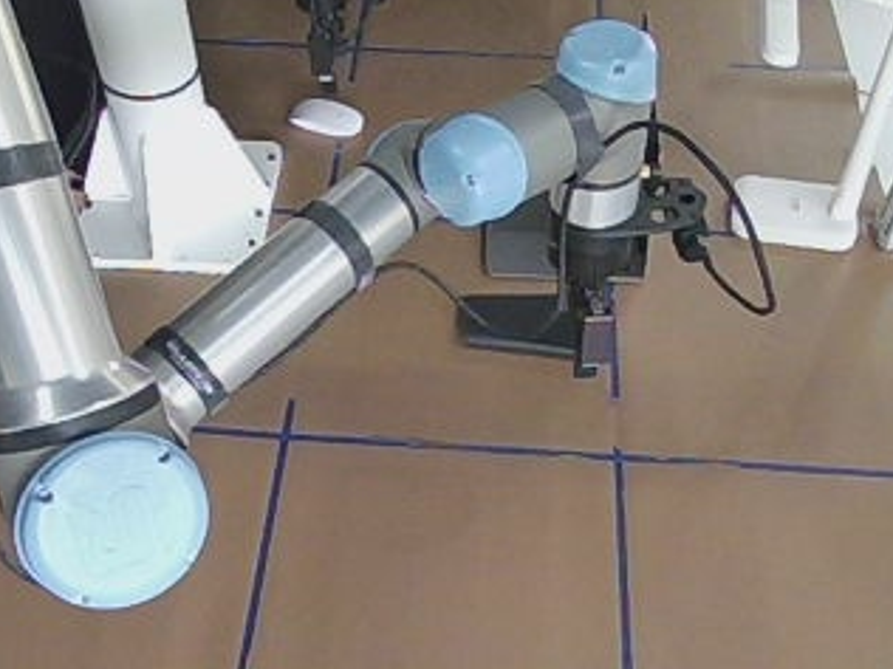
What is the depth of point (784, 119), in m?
1.624
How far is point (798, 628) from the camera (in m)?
1.115
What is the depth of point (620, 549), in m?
1.164
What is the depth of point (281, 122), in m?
1.601
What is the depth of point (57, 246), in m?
0.620
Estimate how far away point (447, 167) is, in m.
0.758
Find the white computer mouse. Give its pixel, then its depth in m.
(320, 114), 1.580 m
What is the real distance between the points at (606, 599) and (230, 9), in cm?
125.1
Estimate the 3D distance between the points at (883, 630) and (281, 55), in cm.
126.3
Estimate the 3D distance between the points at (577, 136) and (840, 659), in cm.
63.3
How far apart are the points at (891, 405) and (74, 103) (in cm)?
111.2
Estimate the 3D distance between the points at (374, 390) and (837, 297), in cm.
63.6
